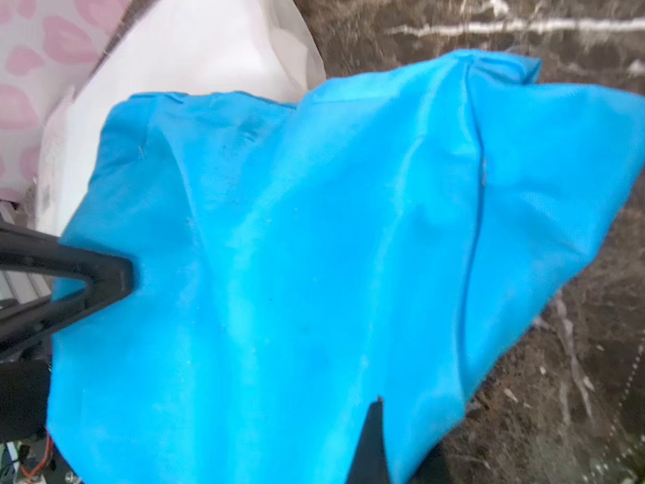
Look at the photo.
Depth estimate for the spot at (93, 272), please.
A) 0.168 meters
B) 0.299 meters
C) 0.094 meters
A) 0.168 meters
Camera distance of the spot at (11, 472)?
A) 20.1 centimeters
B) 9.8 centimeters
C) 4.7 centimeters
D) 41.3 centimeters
D) 41.3 centimeters
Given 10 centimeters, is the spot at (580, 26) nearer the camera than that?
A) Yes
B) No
B) No
